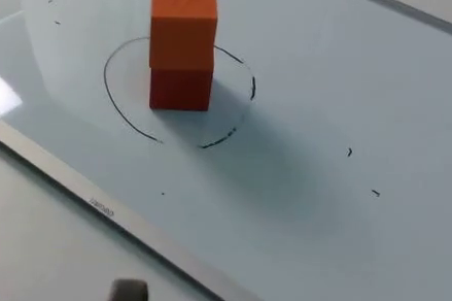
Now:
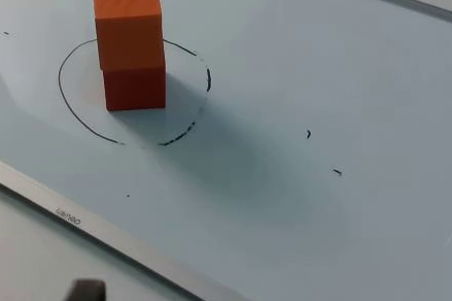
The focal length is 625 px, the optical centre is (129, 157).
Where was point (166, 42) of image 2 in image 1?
[215, 48]
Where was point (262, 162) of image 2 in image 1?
[300, 175]
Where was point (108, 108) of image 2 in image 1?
[151, 106]
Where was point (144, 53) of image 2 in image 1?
[194, 54]
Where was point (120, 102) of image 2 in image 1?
[164, 101]
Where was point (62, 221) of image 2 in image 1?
[95, 211]
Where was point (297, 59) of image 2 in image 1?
[344, 77]
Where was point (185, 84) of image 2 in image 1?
[230, 90]
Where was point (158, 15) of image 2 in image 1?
[214, 19]
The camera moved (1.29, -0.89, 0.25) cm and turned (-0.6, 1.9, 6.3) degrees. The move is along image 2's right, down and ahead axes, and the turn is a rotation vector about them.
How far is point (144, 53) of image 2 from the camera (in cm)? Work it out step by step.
Same point in image 1: (194, 54)
Lens distortion: small
With the camera's turn undone = (194, 54) rotated by (0.6, -1.9, -6.3) degrees = (161, 42)
Disparity in x = 161 - 144 = 17 px
Pixels from centre = 161 - 129 = 32 px
Depth = (focal length * move right - pixels from centre * move ahead) / disparity = (625 * 1.29 - 32 * 0.25) / 17 = (806.25 - 8) / 17 = 798.25 / 17 = 47.0 cm
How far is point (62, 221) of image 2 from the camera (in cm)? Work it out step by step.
Same point in image 1: (95, 211)
Lens distortion: small
With the camera's turn undone = (95, 211) rotated by (0.6, -1.9, -6.3) degrees = (80, 209)
Disparity in x = 80 - 62 = 18 px
Pixels from centre = 80 - 129 = -49 px
Depth = (focal length * move right - pixels from centre * move ahead) / disparity = (625 * 1.29 - (-49) * 0.25) / 18 = (806.25 - (-12.25)) / 18 = 818.5 / 18 = 45.5 cm
